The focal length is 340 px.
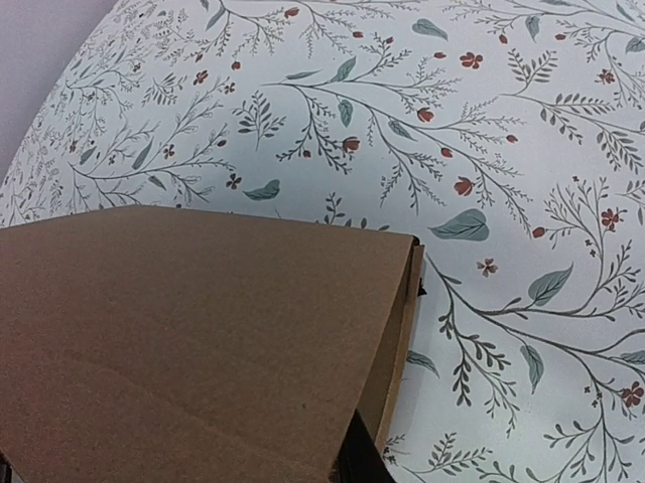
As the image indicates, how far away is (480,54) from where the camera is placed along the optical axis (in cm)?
20.6

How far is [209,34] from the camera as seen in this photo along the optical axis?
30.2 cm

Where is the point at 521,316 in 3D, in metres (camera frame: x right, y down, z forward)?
(0.108, 0.042, 0.163)

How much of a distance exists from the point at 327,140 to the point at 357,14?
0.422ft

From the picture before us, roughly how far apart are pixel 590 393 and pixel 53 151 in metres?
0.60

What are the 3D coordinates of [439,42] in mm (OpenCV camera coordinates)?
(86, -147, 218)

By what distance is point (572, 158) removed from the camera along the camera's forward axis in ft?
0.56

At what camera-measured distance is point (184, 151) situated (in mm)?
265

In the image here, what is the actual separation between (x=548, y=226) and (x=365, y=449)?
0.17 meters

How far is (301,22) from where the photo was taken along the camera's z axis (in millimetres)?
264

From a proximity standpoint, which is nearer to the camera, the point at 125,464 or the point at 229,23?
the point at 125,464

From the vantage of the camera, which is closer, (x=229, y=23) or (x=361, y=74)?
(x=361, y=74)

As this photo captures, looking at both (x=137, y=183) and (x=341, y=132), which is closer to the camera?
(x=341, y=132)

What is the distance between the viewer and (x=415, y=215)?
19.5 cm

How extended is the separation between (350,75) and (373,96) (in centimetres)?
2.7

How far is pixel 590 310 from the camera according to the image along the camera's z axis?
15.0 centimetres

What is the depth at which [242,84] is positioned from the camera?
264 millimetres
